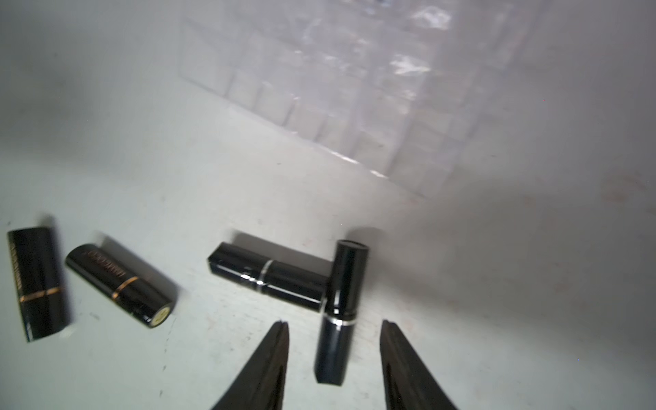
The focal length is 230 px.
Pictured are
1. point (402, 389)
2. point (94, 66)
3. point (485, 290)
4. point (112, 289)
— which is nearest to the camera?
point (402, 389)

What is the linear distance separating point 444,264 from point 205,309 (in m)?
0.166

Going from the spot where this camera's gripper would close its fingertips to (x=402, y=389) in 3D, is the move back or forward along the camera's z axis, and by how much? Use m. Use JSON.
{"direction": "back", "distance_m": 0.026}

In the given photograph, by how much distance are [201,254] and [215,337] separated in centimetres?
5.6

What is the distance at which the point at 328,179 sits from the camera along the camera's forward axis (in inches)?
5.91

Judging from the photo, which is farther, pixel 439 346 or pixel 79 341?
pixel 79 341

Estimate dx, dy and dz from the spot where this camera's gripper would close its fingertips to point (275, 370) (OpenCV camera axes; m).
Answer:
(-0.019, 0.001, -0.019)

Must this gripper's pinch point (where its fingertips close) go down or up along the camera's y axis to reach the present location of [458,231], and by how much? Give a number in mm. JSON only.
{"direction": "up", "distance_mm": 35}

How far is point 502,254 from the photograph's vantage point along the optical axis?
13.4 centimetres

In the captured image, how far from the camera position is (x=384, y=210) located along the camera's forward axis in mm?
145

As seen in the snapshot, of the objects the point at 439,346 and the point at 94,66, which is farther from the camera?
the point at 94,66

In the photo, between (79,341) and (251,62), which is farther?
(79,341)

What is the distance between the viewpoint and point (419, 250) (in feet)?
0.464

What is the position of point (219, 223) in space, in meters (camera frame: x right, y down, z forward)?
(-0.079, 0.013, 0.163)

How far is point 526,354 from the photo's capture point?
132 mm

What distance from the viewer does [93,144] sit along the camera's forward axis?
181 millimetres

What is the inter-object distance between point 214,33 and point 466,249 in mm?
216

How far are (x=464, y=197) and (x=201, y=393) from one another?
221mm

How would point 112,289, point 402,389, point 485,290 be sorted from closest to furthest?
point 402,389 < point 485,290 < point 112,289

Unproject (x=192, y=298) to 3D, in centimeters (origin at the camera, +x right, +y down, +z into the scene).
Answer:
(-10.1, 6.5, 16.8)

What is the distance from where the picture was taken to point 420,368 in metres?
0.069

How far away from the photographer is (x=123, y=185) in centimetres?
17.7

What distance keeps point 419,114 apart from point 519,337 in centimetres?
13.4

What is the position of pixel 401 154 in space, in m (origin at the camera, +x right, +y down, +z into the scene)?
(0.044, -0.028, 0.142)

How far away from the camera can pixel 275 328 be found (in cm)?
8.8

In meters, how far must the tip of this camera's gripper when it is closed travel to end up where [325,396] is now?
0.089

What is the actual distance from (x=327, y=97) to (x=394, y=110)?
0.043 meters
